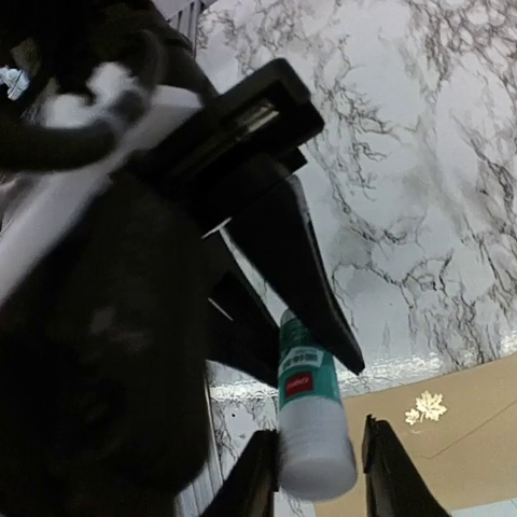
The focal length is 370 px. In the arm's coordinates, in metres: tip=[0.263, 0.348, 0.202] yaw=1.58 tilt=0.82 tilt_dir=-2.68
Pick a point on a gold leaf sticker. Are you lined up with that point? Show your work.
Gold leaf sticker: pixel (429, 408)
Spot straight below the gripper: (315, 444)
Offset right in the image ≈ 0.006 m
Offset up in the image ≈ -0.019 m (measured parallel to the ground, though from here the point appears above the landing spot)
Image right, in the arm's axes = (cos(yaw), sin(yaw)) = (cos(1.58), sin(1.58)) = (-0.009, 1.000)
Image up, in the arm's axes = (-sin(yaw), cos(yaw)) = (-1.000, -0.009)
Move = offset right * image right + offset up * image up = 0.006 * (-0.009, 1.000) + (-0.019) * (-1.000, -0.009) = (0.019, 0.006) m
New position = tip + move = (0.263, 0.348) + (0.019, 0.006) = (0.282, 0.354) m
Distance to move = sqrt(0.019^2 + 0.006^2) = 0.01992 m
Lined up (within 0.02 m)? 0.01992 < 0.02, so yes
